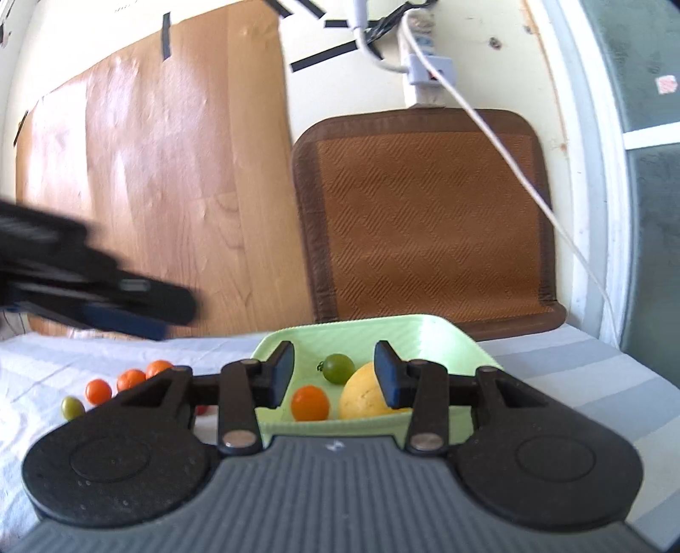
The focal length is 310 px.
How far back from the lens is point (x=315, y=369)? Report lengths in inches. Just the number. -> 12.2
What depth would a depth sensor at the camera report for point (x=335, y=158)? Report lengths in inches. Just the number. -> 15.8
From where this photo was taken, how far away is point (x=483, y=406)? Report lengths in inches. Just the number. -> 2.7
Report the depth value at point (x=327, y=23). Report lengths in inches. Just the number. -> 15.4
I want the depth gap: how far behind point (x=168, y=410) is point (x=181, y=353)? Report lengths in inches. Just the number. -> 14.0
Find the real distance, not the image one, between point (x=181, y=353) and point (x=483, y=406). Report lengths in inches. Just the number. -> 17.5
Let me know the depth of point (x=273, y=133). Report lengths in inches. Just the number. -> 16.8
